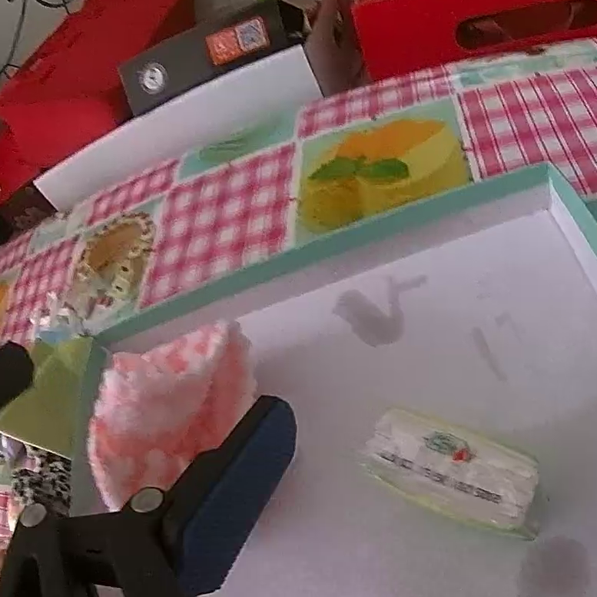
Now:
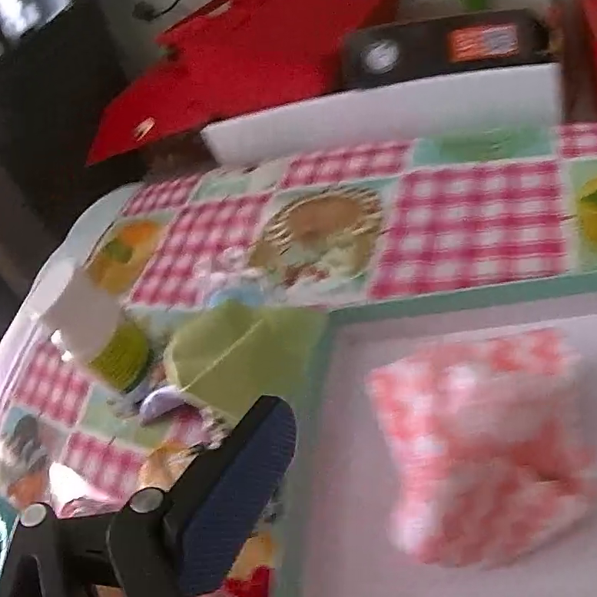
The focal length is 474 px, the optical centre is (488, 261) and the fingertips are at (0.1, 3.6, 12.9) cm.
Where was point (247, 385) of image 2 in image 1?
[43, 418]
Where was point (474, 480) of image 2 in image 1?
[133, 471]
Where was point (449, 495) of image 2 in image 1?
[117, 485]
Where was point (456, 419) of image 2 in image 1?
[107, 419]
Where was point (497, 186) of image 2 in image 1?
[240, 182]
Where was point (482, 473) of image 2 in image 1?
[137, 465]
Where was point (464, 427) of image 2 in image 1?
[114, 425]
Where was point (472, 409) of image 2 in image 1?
[116, 409]
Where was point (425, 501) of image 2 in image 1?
[108, 494]
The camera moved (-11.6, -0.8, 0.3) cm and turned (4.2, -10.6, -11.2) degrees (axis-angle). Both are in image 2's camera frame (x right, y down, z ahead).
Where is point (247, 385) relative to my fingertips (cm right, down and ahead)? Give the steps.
Same point in image 1: (43, 418)
Lens distortion: too large to triangulate
Depth ≈ 20.0 cm
Right of the camera ≈ -11.5 cm
Down from the camera ≈ 5.9 cm
From the fingertips = (right, down, depth) - fingertips = (-11.5, 5.9, 20.0) - (0.1, 3.6, 12.9) = (-11.6, 2.3, 7.1) cm
If I closed now, would that point be between the fingertips? no
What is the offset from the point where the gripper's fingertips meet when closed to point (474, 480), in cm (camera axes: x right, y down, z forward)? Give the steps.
Same point in image 1: (133, 471)
Lens distortion: too large to triangulate
Depth ≈ 15.7 cm
Right of the camera ≈ -0.5 cm
Down from the camera ≈ 7.9 cm
From the fingertips = (right, down, depth) - fingertips = (-0.5, 7.9, 15.7) - (0.1, 3.6, 12.9) = (-0.6, 4.3, 2.8) cm
If I closed now, would that point be between the fingertips? no
